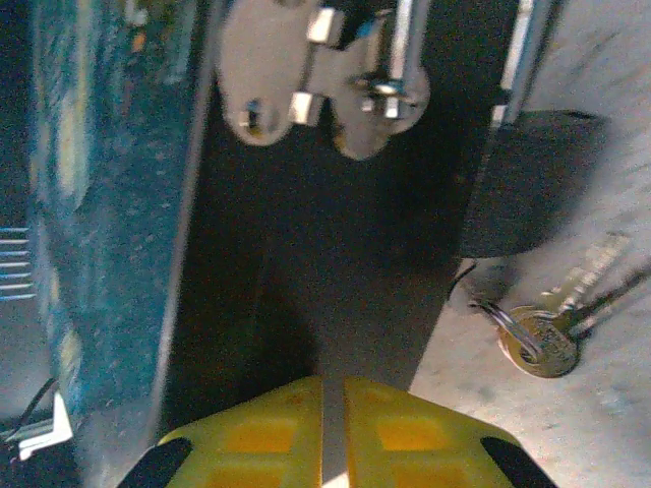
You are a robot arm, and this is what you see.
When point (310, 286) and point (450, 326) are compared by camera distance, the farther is point (450, 326).
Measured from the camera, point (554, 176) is 90 mm away.
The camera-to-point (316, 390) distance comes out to 80 mm.
